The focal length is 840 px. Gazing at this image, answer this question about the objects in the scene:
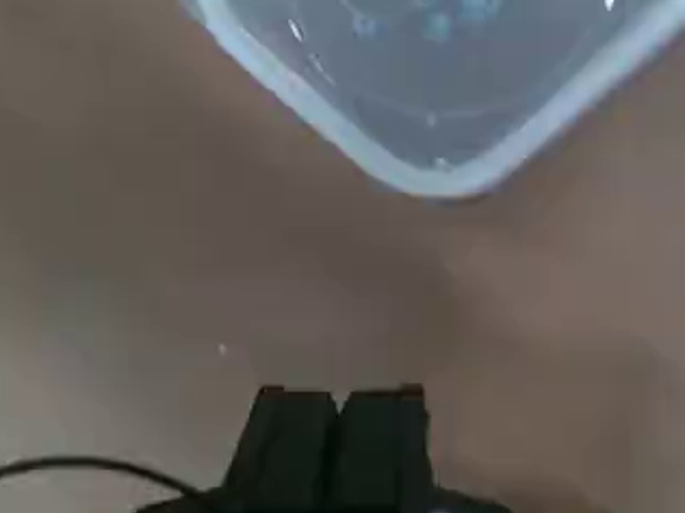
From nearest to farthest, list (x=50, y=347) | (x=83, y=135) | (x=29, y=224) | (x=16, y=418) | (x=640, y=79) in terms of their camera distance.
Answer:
(x=640, y=79) < (x=83, y=135) < (x=29, y=224) < (x=50, y=347) < (x=16, y=418)

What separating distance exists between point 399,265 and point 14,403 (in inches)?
6.71

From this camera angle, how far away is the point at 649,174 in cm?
24.3

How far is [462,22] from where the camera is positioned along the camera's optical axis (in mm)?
228

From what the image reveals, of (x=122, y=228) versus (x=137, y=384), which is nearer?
(x=122, y=228)

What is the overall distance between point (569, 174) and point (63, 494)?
0.252 meters

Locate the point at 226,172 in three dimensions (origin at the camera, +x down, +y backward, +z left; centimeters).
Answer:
(-2.7, -26.9, 3.7)

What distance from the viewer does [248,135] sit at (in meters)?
0.261

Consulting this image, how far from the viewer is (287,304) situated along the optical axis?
0.964ft

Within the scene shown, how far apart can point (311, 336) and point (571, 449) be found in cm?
10.3

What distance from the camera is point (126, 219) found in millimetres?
286

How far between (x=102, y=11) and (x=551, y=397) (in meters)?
0.195

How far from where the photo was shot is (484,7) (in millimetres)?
225

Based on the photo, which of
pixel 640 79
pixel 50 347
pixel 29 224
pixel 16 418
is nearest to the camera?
pixel 640 79

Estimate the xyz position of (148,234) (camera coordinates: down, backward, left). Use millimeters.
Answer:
(-8, -288, 65)

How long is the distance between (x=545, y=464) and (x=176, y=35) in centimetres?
19.9

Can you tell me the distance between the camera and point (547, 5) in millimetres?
221

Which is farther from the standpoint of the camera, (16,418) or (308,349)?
(16,418)

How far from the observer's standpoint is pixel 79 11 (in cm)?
24.8

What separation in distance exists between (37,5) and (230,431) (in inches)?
6.72

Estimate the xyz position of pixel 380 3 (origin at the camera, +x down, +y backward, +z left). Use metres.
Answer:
(-0.071, -0.229, -0.011)

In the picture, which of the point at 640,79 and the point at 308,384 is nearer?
the point at 640,79

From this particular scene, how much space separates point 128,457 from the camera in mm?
350
